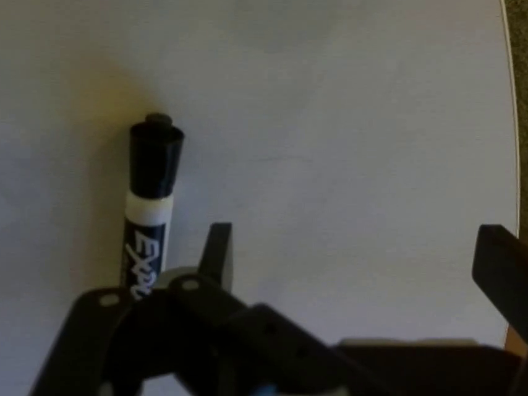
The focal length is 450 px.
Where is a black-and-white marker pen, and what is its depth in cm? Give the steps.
Location: (156, 137)
Endpoints: (125, 205), (172, 208)
Apparent size = √((172 − 125)² + (208 − 205)²) = 47 px
Actual size ≈ 1.7 cm
Distance from the camera = focal length × actual size ÷ apparent size = 450 × 1.7 ÷ 47 = 16.3 cm
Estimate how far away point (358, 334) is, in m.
0.250
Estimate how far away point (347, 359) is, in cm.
8.0
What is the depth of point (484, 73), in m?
0.187
